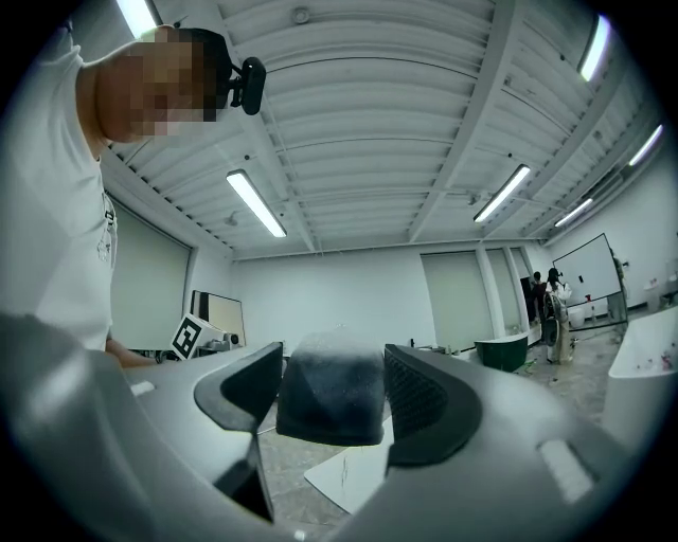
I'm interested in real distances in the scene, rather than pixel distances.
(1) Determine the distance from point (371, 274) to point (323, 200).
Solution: 172 centimeters
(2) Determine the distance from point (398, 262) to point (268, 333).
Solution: 305 centimeters
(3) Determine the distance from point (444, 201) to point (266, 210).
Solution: 263 centimeters
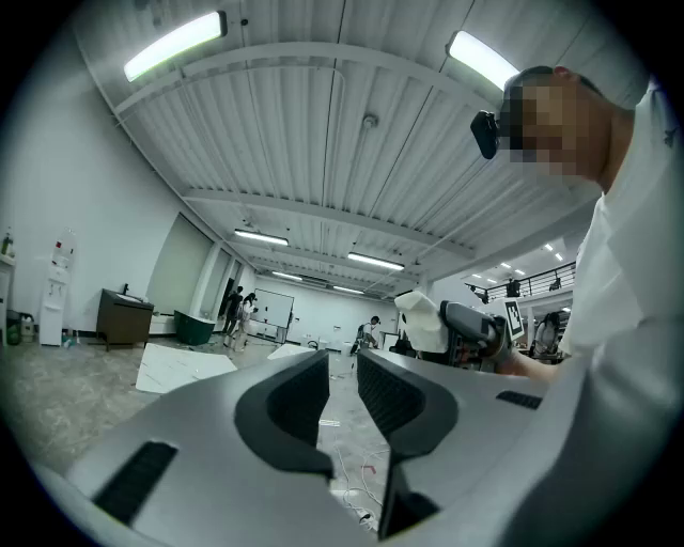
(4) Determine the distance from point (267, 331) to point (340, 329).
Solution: 235 centimeters
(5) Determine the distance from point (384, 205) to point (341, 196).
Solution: 63 centimeters
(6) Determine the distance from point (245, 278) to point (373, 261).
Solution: 423 centimeters
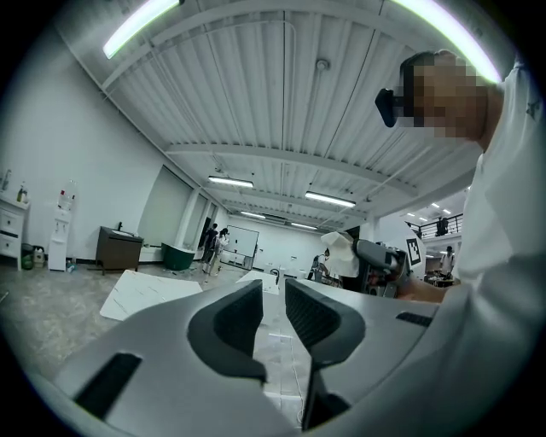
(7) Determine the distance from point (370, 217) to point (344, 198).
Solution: 119 centimeters
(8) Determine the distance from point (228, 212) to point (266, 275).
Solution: 334 centimeters
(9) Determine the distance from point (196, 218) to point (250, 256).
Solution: 264 centimeters
